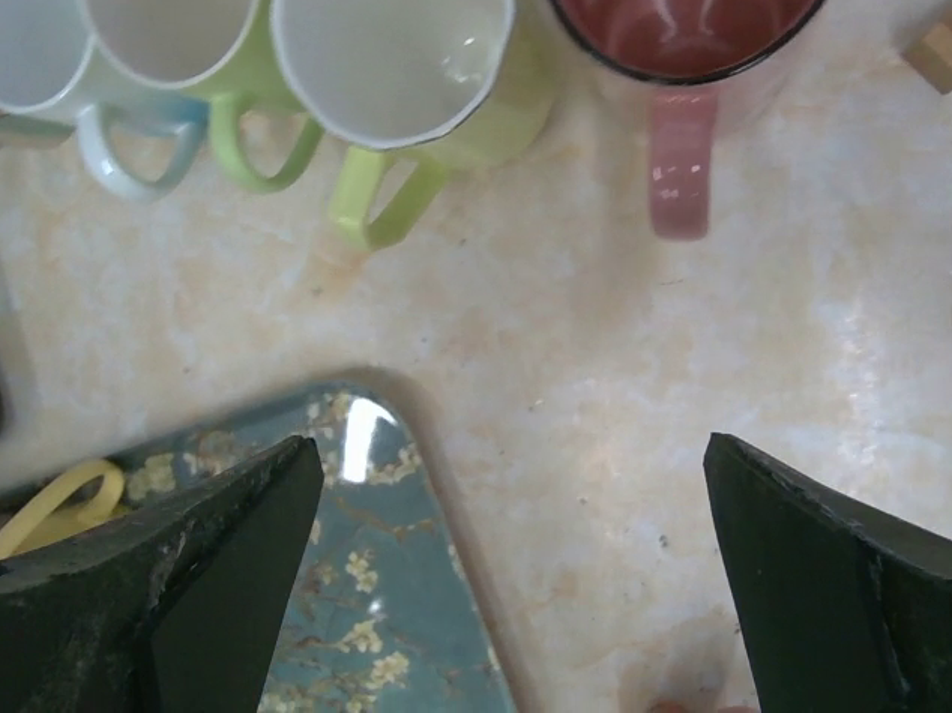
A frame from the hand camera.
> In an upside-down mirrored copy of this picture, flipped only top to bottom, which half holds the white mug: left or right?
left
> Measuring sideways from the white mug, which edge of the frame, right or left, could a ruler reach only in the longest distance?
right
